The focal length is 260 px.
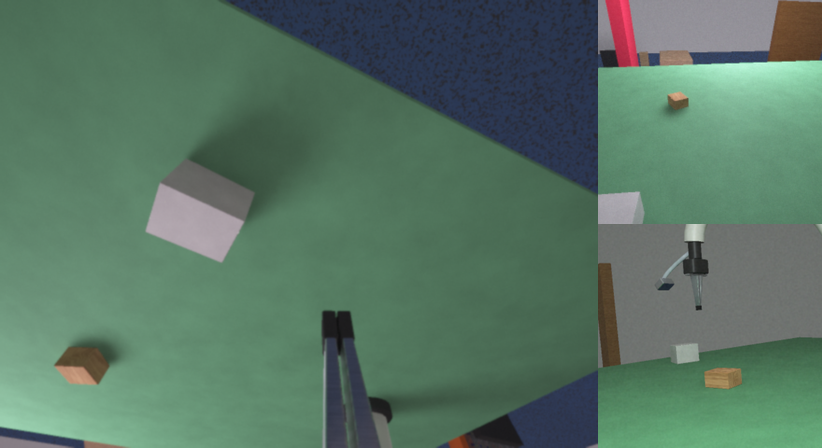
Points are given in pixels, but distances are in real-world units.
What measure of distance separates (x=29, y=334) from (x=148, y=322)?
0.197 meters

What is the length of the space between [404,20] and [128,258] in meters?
1.080

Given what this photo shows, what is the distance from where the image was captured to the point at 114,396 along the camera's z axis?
0.510m

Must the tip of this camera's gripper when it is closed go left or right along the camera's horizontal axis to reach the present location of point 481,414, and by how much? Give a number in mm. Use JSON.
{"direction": "right", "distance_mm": 335}

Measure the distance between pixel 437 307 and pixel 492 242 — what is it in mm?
111

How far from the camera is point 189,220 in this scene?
0.214 meters

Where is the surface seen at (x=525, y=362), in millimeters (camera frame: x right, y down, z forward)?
(350, 214, 409)

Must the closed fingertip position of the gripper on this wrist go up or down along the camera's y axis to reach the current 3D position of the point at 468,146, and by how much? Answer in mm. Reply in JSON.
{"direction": "up", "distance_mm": 113}

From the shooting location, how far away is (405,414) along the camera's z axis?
521mm

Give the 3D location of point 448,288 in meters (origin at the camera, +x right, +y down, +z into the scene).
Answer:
(0.183, 0.079, 0.323)

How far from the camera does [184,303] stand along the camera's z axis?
352 mm

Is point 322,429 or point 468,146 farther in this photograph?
point 322,429

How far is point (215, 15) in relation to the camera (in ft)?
0.594

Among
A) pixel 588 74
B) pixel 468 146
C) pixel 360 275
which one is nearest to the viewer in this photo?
pixel 468 146

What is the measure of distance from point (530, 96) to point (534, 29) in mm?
221

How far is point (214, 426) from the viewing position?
58.1cm

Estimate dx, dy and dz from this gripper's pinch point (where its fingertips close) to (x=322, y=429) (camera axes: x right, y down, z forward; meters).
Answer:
(0.032, 0.400, 0.446)

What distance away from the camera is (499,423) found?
1.805 meters

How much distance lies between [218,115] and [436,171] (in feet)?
0.645

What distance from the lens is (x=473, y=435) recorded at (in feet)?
5.836

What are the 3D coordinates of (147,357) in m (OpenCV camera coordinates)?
(-0.245, 0.215, 0.428)

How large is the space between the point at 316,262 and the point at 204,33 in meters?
0.230

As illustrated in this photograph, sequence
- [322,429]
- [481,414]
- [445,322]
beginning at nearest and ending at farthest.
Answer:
[445,322]
[481,414]
[322,429]

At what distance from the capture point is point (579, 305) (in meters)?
0.334

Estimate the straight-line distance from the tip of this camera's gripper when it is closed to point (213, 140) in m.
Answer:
0.180

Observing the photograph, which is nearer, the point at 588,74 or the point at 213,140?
the point at 213,140

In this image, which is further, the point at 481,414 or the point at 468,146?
the point at 481,414
